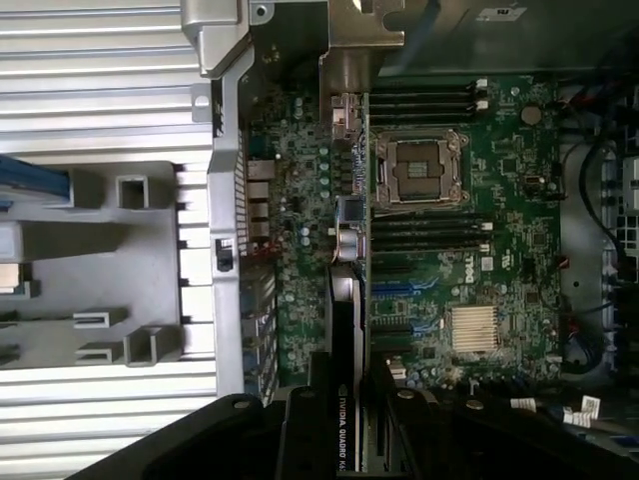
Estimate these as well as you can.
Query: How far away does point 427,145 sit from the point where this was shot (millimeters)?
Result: 381 millimeters
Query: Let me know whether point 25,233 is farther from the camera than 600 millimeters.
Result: nope
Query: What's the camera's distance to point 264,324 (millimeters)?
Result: 310 millimeters
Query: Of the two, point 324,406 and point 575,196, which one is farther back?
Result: point 575,196
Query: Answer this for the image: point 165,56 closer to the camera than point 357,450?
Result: nope
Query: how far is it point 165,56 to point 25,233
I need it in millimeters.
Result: 230 millimeters
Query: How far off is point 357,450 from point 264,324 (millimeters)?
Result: 171 millimeters
